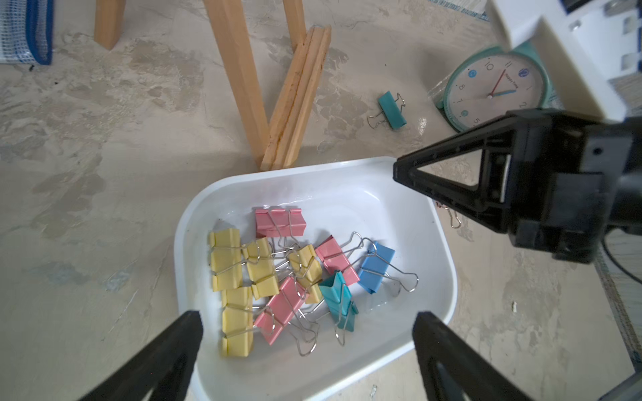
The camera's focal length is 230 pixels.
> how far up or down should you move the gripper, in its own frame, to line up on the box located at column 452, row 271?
3.0 in down.
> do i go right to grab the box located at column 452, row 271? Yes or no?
Yes.
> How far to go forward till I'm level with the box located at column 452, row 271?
4.1 in.
